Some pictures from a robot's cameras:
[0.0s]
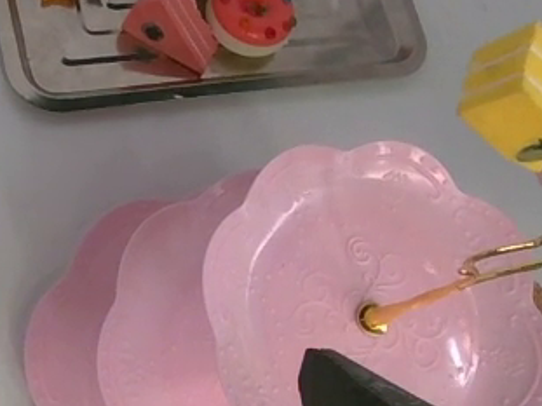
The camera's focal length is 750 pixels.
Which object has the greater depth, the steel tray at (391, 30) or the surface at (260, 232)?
The steel tray at (391, 30)

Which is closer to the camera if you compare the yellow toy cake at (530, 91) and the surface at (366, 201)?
The yellow toy cake at (530, 91)

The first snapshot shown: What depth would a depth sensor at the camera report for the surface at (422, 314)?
13.4 in

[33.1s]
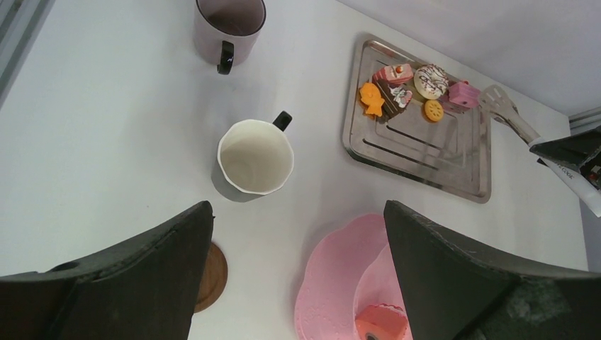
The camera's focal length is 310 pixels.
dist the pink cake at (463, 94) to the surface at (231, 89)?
18.6 in

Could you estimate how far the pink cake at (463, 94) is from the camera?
24.6 in

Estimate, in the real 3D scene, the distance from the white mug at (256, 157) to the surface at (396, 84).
12.7 in

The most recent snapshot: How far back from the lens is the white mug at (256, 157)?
15.9 in

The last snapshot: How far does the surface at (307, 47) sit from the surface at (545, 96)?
25.5 in

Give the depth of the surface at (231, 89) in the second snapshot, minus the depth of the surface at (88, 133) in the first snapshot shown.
-3.2 in

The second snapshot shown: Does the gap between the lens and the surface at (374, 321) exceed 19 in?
No

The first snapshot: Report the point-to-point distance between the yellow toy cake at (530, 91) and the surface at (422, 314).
4.0 in

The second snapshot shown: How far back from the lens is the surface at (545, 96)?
29.9 in

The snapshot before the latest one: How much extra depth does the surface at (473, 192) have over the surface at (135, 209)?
6.1 in

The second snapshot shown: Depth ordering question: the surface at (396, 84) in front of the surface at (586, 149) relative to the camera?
No

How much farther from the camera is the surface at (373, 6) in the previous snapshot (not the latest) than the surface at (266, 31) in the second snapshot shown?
7.3 in

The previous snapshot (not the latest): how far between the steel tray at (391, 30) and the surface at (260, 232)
16.1 in

